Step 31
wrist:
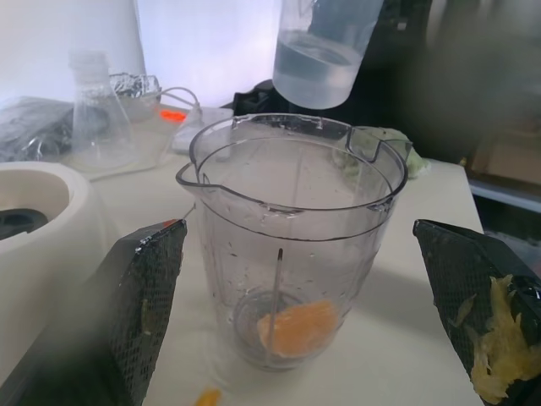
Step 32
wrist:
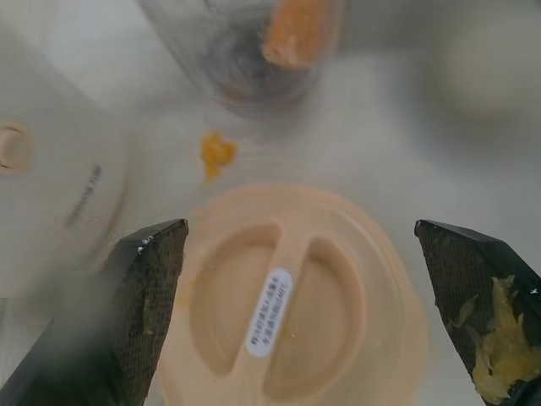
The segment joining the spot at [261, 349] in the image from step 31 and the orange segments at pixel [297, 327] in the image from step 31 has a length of 4 cm.
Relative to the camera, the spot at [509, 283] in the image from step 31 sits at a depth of 6 cm.
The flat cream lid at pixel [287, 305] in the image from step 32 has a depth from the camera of 15 cm.
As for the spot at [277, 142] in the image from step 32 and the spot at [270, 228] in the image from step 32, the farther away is the spot at [277, 142] in the image from step 32.
